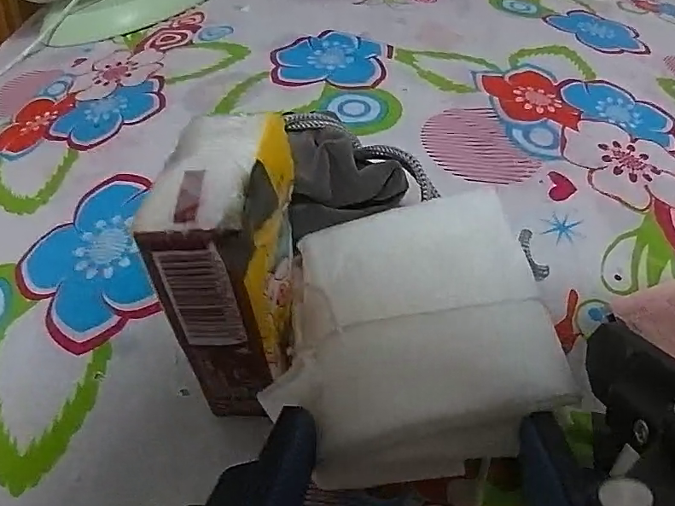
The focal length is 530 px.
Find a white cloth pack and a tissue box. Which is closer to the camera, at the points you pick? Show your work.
White cloth pack: pixel (427, 345), depth ≈ 12.8 cm
Tissue box: pixel (214, 237), depth ≈ 9.7 cm
Compare the depths: 9.7 < 12.8
Closer: tissue box
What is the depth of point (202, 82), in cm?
27.9
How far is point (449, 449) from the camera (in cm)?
11.8
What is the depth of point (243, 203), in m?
0.104
